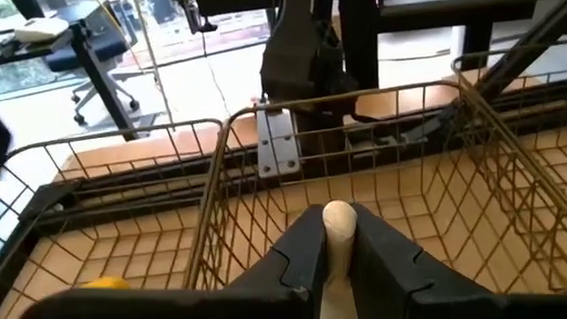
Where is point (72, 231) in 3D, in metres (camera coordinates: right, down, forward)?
(-0.252, 0.086, 0.434)

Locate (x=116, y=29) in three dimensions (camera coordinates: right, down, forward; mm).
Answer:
(-1126, -878, 2423)

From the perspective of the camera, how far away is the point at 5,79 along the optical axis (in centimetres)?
292.8

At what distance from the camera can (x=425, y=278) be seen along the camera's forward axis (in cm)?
6.1

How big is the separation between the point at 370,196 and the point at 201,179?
20.8cm

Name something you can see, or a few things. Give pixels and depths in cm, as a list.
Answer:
- white garlic bulb (337, 216): 9.0 cm

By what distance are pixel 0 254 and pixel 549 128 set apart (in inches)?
25.59

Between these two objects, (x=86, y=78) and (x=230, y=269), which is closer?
(x=230, y=269)

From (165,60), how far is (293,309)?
2.968 meters

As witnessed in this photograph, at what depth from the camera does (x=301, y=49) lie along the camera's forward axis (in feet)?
1.101

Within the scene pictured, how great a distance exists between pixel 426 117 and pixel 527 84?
0.538ft

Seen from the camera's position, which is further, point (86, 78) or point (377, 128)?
point (86, 78)

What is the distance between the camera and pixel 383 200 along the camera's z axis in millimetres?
378

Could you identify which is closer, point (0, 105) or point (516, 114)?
point (516, 114)

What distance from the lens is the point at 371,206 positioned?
1.228 feet

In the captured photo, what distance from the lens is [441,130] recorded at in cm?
40.0

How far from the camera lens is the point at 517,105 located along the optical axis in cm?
42.6

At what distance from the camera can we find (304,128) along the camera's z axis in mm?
410
